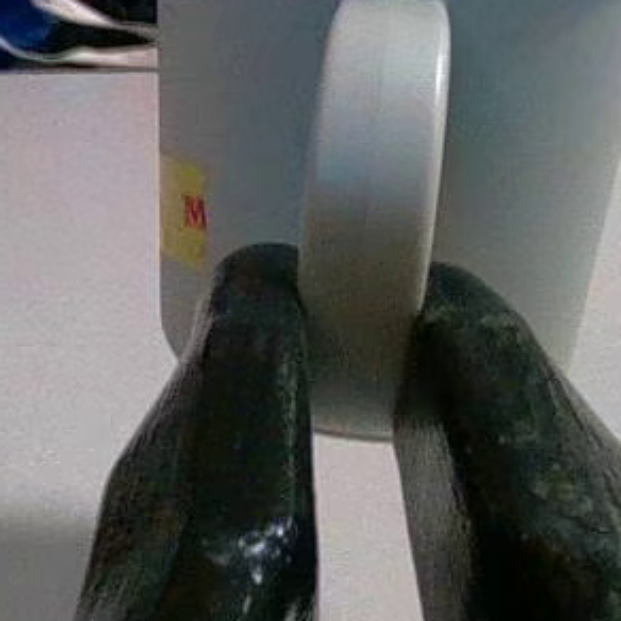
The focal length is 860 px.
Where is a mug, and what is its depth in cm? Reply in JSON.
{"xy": [420, 98], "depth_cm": 8.4}
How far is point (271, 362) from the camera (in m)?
0.072
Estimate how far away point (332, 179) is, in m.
0.083
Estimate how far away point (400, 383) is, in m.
0.090
